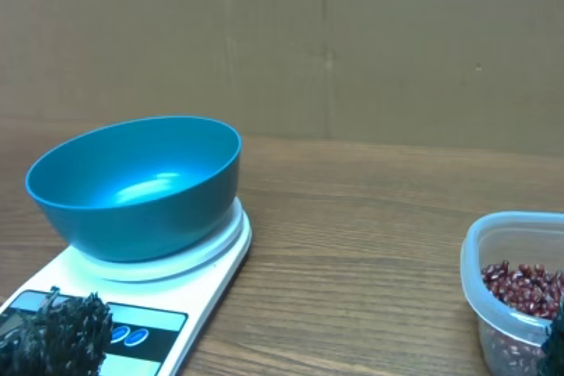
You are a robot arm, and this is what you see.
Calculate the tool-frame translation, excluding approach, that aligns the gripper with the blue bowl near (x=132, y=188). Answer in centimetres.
left 19.6 centimeters and down 14.0 centimeters
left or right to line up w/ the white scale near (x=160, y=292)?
left
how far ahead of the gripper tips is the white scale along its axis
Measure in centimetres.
around 19.3 centimeters
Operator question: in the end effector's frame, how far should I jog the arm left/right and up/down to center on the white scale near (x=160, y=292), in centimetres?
left 13.0 centimeters and down 16.4 centimeters
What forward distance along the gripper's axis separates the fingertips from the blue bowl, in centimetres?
around 31.4 centimeters
